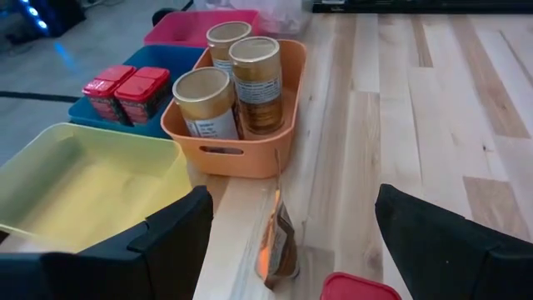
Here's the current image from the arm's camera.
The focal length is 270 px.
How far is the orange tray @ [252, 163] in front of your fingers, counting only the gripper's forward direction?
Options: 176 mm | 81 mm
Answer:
176 mm
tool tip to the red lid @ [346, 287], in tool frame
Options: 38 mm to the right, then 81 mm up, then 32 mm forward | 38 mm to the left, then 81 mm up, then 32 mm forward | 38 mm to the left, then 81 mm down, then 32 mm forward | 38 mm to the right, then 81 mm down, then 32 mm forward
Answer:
38 mm to the right, then 81 mm down, then 32 mm forward
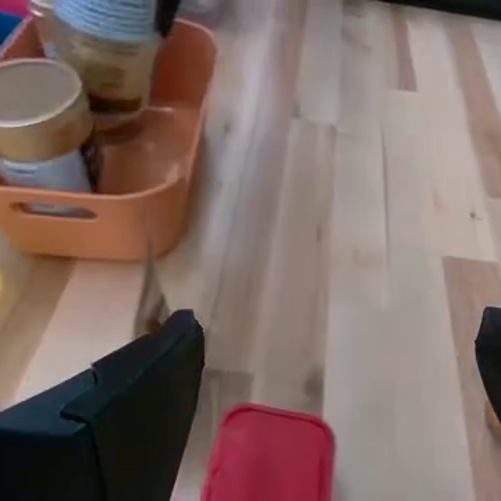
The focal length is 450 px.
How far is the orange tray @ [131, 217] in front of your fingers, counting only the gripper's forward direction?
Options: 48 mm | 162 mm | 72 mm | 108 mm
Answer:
162 mm
